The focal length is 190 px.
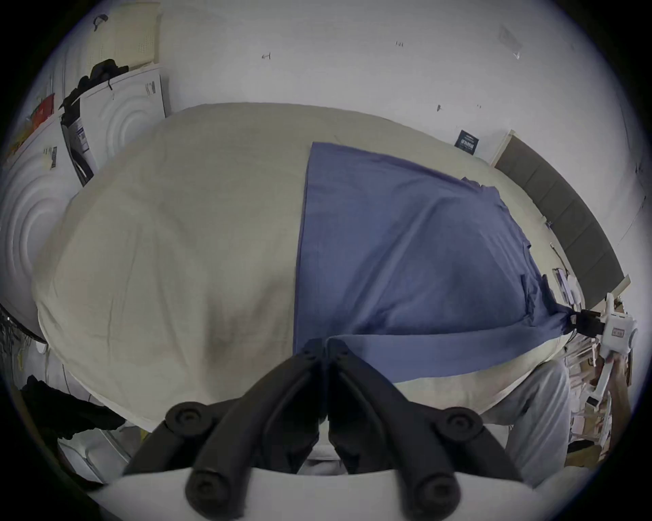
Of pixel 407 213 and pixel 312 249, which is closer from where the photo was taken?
pixel 312 249

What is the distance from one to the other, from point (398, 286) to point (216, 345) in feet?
0.68

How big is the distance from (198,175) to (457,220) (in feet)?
1.63

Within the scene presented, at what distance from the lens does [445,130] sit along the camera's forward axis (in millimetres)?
862

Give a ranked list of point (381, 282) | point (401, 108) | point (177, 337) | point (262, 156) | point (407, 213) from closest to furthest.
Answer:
point (177, 337)
point (381, 282)
point (407, 213)
point (262, 156)
point (401, 108)

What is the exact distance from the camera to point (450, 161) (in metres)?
0.57

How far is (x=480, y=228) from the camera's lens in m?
0.32

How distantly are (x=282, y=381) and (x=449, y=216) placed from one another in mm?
376

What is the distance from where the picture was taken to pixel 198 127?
17.05 inches

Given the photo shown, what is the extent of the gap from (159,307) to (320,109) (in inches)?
38.81

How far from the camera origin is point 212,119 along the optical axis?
1.605 feet

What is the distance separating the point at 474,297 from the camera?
22.0 cm

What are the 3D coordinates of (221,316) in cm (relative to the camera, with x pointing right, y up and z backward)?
(-10.2, -5.4, -16.5)

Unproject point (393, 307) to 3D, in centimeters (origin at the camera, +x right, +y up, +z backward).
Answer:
(7.4, -5.2, -20.2)

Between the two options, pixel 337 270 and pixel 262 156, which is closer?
pixel 337 270

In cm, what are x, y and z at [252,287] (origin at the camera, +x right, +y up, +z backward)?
(-7.6, -2.7, -18.8)

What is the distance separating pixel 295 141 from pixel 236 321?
0.41m

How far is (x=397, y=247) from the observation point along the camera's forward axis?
0.819 ft

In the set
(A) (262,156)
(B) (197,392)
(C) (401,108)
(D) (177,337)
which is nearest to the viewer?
(B) (197,392)

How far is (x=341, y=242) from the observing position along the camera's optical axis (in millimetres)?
239

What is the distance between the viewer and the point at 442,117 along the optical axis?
80.0 centimetres

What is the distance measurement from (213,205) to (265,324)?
192 millimetres

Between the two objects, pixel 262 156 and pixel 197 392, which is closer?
pixel 197 392
